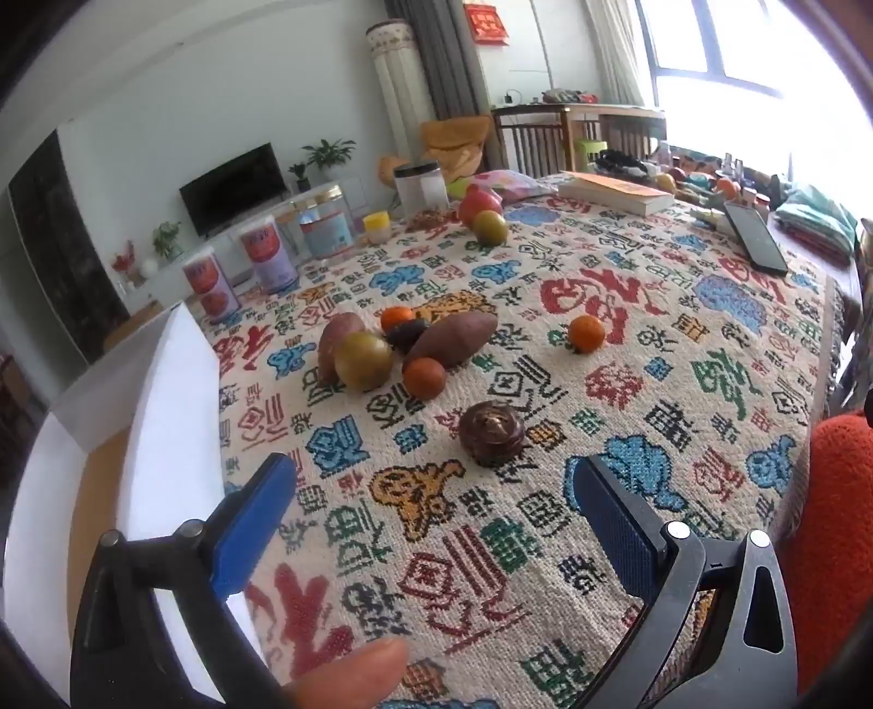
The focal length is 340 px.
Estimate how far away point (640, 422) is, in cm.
19.6
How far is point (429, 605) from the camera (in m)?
0.14
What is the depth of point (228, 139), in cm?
192.4
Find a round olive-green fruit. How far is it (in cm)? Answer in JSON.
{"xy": [362, 355], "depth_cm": 25.8}
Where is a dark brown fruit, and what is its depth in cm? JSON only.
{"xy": [492, 427], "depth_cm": 20.0}
